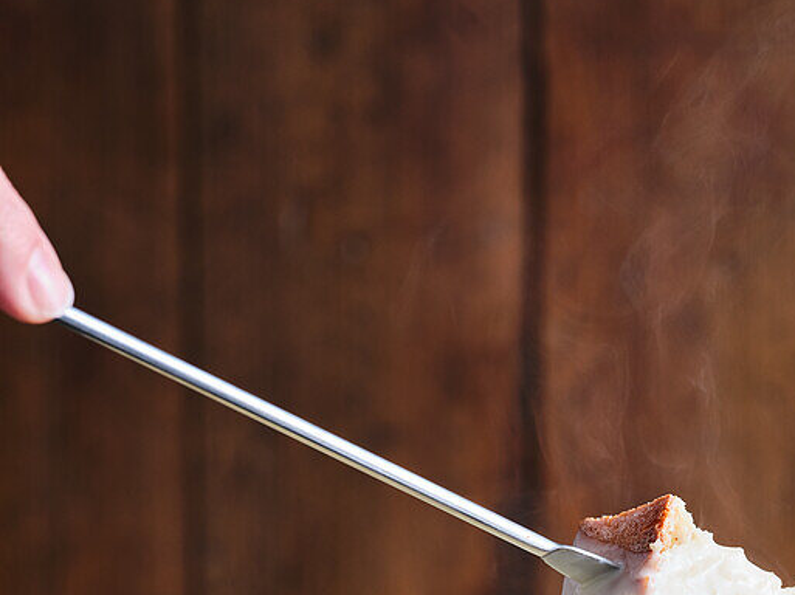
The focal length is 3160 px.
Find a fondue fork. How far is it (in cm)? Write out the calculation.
Location: (344, 450)
Opposite edges: (64, 316), (611, 572)
Apparent size = √((611 - 64)² + (572 - 316)²) = 604 px
Actual size ≈ 13.0 cm
Distance from the camera = focal length · actual size / apparent size = 3160 · 13.0 / 604 = 68.0 cm
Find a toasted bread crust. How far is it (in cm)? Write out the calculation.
Location: (643, 526)
Opposite edges: (578, 535), (691, 521)
Apparent size = √((691 - 578)² + (535 - 521)²) = 114 px
Actual size ≈ 2.5 cm
Distance from the camera = focal length · actual size / apparent size = 3160 · 2.5 / 114 = 69.3 cm
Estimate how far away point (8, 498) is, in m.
1.081
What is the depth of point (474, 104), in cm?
105.5
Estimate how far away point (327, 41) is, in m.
1.051
